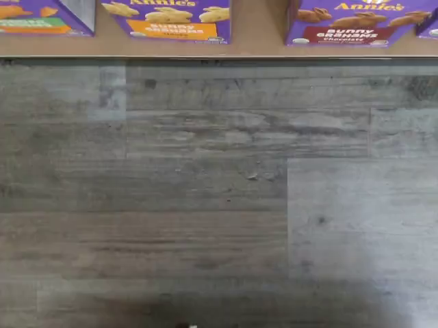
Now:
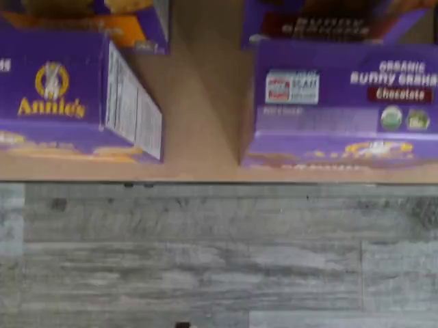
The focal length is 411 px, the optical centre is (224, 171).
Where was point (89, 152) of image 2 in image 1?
[196, 16]
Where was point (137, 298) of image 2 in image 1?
[207, 150]
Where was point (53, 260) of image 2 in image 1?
[147, 123]
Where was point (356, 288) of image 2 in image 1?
[366, 142]
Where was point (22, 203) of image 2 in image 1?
[124, 82]
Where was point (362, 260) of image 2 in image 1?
[370, 122]
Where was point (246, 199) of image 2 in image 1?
[286, 79]
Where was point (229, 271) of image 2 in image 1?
[273, 131]
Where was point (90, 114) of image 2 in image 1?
out of view
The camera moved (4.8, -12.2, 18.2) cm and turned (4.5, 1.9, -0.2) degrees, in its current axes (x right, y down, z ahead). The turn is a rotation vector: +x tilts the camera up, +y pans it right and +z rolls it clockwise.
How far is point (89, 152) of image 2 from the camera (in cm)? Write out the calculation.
In image 1: (196, 16)
Lens distortion: small
Without the rotation = (196, 16) rotated by (-4.5, -1.9, 0.2) degrees = (184, 51)
Shift in y = 51 - 152 = -101 px
Pixels from centre = 51 - 171 = -120 px
Depth = (focal length · move down - pixels from centre · move ahead) / shift = (411 · (-12.2) - (-120) · 18.2) / (-101) = (-5014.2 - (-2184)) / (-101) = -2830.2 / (-101) = 28.0 cm
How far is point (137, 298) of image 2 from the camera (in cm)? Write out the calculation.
In image 1: (207, 150)
Lens distortion: small
Without the rotation = (207, 150) rotated by (-4.5, -1.9, 0.2) degrees = (193, 182)
Shift in y = 182 - 298 = -116 px
Pixels from centre = 182 - 171 = 11 px
Depth = (focal length · move down - pixels from centre · move ahead) / shift = (411 · (-12.2) - 11 · 18.2) / (-116) = (-5014.2 - 200.2) / (-116) = -5214.4 / (-116) = 45.0 cm
